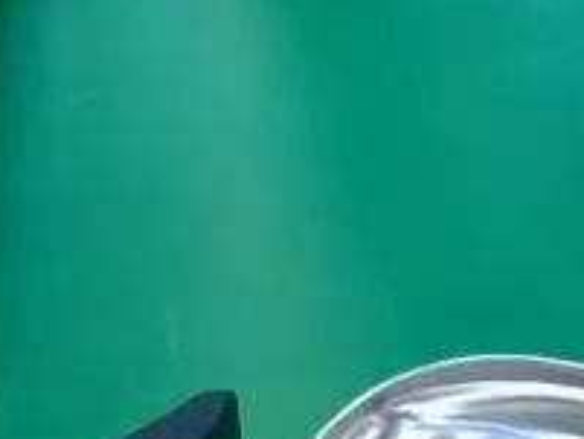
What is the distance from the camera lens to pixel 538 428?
0.091 meters

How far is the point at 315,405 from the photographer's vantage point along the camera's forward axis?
0.808 feet

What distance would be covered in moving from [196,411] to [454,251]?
6.96 inches

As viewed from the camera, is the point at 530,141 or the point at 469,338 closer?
the point at 469,338

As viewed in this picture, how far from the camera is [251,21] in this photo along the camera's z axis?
34.7cm

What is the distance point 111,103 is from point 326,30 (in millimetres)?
78

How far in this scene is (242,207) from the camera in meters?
0.294

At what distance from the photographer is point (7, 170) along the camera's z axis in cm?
32.5

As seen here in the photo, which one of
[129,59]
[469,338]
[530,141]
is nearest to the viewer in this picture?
[469,338]

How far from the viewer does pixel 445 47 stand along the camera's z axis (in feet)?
1.047

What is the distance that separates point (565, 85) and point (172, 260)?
5.34 inches

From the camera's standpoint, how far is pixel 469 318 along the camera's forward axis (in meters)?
0.254

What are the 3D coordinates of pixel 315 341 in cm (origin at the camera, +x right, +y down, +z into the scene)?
(0.7, 3.4, 25.9)

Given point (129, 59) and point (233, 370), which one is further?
point (129, 59)

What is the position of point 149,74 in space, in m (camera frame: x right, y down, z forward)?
(-0.048, -0.050, 0.340)

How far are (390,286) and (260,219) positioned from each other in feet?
0.158

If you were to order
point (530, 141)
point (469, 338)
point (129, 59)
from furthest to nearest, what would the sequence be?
1. point (129, 59)
2. point (530, 141)
3. point (469, 338)

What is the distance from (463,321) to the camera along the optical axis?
253 mm

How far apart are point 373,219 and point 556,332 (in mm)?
66

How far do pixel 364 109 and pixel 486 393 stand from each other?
8.75 inches

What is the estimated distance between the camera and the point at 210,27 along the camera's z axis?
350mm

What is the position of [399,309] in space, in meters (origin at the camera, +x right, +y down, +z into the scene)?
(0.030, 0.025, 0.260)
